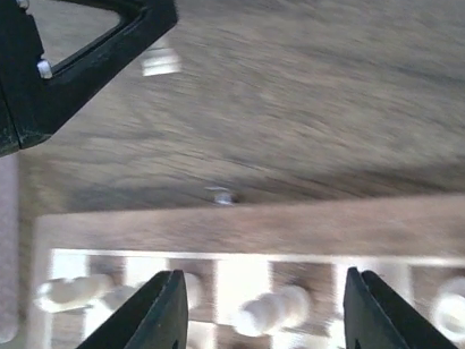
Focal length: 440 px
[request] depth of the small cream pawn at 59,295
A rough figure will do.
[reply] Estimated at 9 inches.
